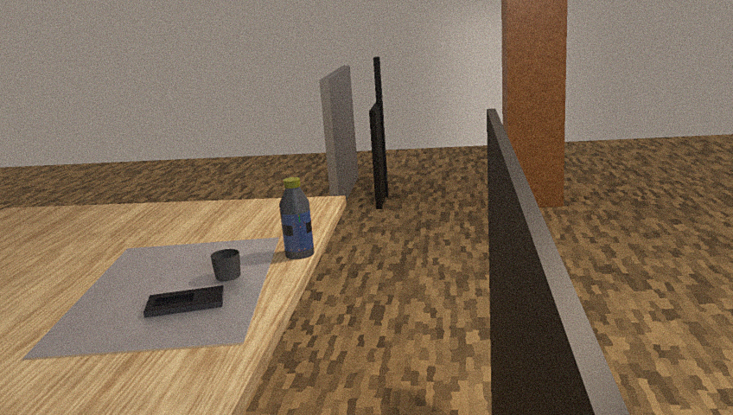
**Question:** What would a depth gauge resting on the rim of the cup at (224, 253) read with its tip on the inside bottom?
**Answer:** 3.4 centimetres

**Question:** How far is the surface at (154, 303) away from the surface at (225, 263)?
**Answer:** 13.3 centimetres

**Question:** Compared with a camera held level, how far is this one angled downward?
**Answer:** 17°

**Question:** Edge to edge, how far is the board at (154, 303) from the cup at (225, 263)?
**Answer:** 3.6 centimetres

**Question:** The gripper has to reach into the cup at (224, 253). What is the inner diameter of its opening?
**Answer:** 4.6 centimetres

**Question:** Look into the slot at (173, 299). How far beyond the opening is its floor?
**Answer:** 0.7 centimetres

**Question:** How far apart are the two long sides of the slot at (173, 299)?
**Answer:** 3.2 centimetres

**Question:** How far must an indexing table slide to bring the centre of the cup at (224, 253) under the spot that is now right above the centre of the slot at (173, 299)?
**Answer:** 12.2 centimetres

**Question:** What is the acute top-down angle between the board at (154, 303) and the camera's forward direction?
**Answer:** 81°

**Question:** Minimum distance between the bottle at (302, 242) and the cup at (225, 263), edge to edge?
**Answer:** 9.6 centimetres

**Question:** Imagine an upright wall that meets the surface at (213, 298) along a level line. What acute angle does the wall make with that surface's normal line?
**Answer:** 2°

